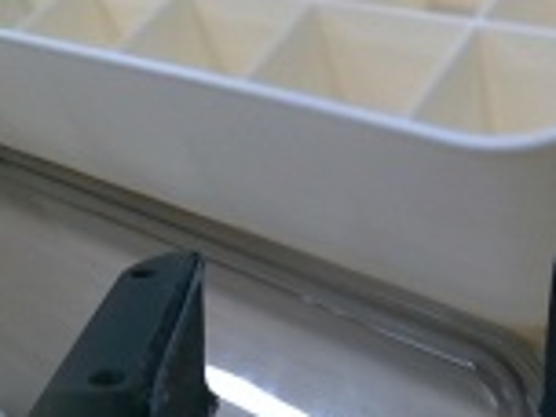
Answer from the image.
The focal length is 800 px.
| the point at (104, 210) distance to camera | 29.5 centimetres |
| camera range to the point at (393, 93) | 25.7 centimetres |
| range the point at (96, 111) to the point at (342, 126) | 10.0 centimetres |
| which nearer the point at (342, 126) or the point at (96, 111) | The point at (342, 126) |
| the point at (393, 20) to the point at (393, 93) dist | 2.8 centimetres |
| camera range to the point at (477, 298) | 20.1 centimetres |
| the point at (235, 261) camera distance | 25.6 centimetres |
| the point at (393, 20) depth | 23.6 centimetres |
